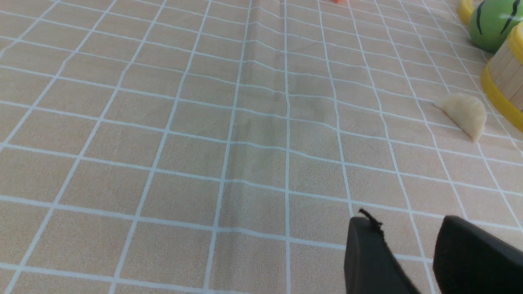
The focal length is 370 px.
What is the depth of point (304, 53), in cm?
42.9
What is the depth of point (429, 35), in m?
0.565
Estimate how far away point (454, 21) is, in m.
0.640
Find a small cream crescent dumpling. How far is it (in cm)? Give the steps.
Pixel: (463, 114)
Endpoints: (448, 94), (484, 128)
Span in the image = √((484 − 448)² + (128 − 94)²) = 50 px
Actual span ≈ 5.6 cm
Distance = focal length × actual span / span in the image = 370 × 5.6 / 50 = 41.4 cm
